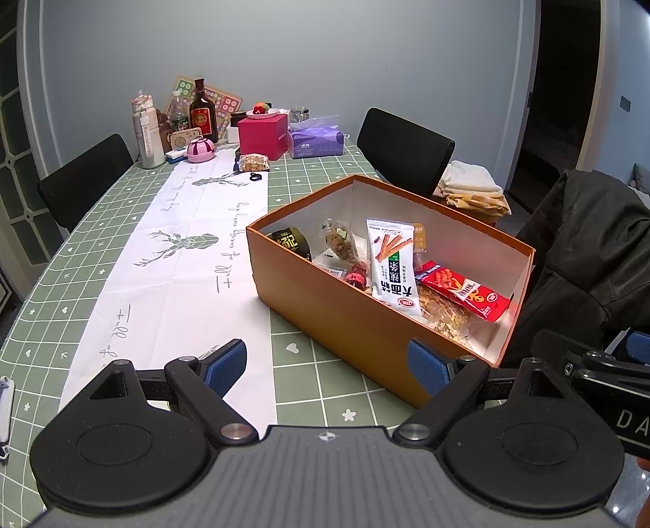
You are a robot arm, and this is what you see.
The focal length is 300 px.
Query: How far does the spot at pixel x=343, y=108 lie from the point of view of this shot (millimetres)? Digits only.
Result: 1031
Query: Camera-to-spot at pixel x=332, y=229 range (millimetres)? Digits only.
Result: 409
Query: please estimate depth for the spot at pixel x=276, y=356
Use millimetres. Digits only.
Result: 339
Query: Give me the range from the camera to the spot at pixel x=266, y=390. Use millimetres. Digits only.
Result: 304
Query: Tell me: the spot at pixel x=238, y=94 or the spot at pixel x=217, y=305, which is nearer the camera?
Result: spot at pixel x=217, y=305
